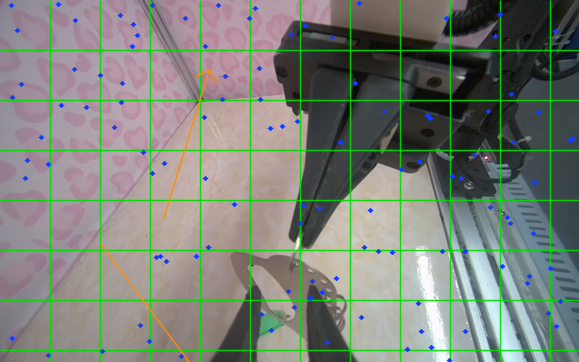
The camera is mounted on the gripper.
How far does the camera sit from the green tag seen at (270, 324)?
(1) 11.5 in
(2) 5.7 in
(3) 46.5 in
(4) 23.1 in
1
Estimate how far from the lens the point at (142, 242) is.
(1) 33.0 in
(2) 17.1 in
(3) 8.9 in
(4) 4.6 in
2
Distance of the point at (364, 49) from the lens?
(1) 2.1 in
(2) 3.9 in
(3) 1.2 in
2
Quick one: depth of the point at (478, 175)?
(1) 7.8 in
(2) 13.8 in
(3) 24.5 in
2
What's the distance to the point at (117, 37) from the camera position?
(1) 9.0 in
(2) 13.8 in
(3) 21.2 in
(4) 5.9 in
3
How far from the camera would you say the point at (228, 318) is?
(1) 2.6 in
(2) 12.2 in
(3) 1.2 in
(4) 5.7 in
2
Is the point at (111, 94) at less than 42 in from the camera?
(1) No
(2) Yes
2
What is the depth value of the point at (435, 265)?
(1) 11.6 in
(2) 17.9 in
1
